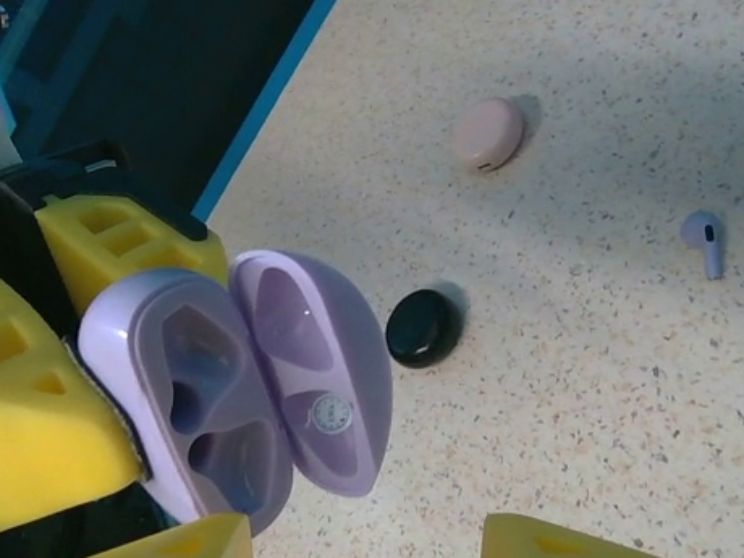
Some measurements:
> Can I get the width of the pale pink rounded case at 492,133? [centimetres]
About 4.7cm across.
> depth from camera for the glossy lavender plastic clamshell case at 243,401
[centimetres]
Roughly 10.5cm from the viewpoint.
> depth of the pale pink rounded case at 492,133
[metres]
Looks like 0.392m.
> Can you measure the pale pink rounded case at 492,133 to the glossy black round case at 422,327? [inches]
approx 5.1in
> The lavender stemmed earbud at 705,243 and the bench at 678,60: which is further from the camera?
It would be the bench.
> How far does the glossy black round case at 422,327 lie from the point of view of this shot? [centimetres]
It's roughly 37.1cm from the lens.
